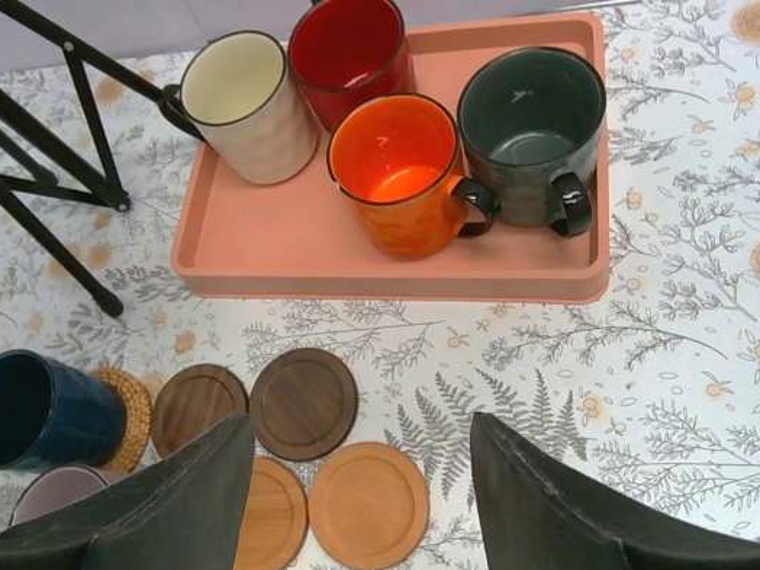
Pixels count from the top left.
In which direction and by how much should the end effector translate sideways to align with the red cup near (351, 58), in metres? Answer: 0.012 m left
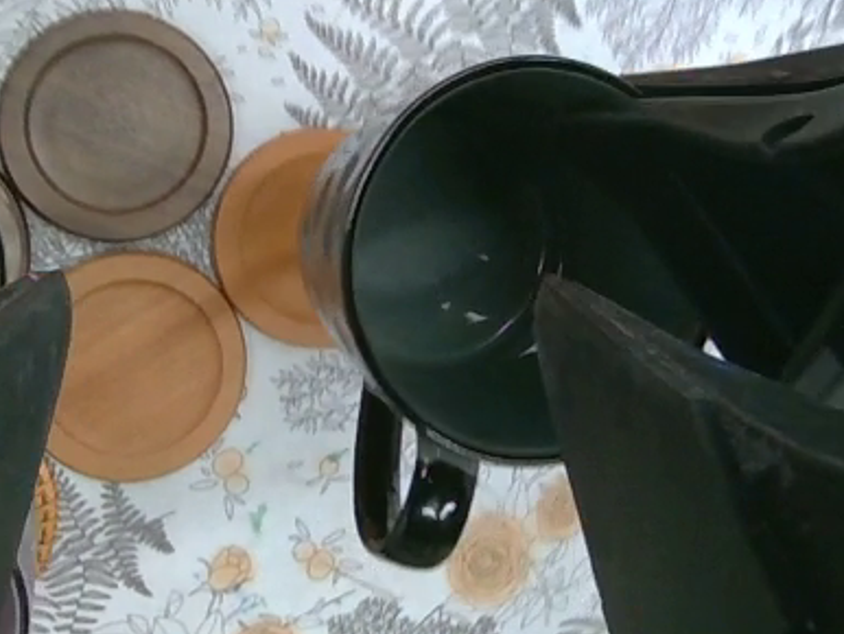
In which direction and by how much should the end effector translate sideways to align with the bare dark brown coaster near (112, 103), in metres? Answer: 0.076 m left
